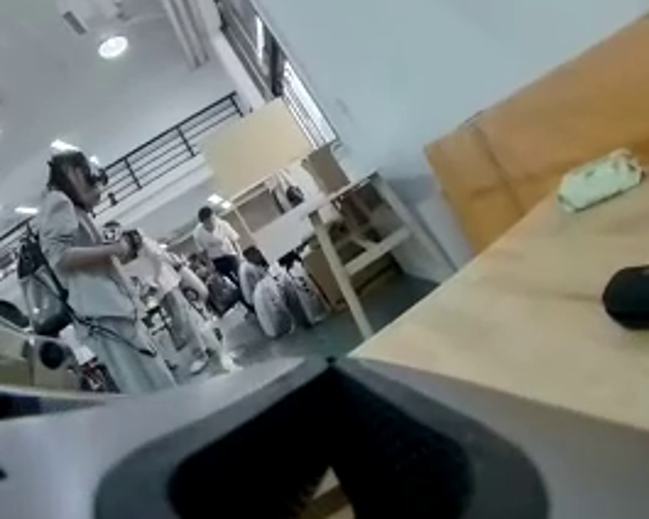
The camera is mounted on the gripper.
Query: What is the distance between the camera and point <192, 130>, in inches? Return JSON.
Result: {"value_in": 183.8}
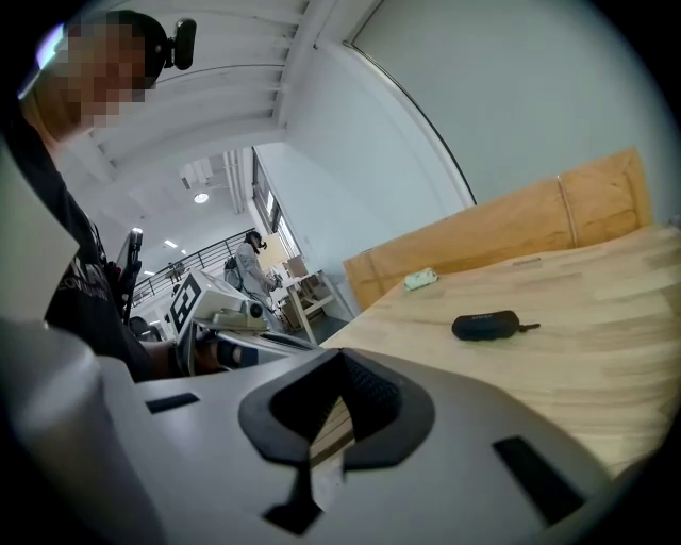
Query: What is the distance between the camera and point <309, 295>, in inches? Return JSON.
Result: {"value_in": 93.4}
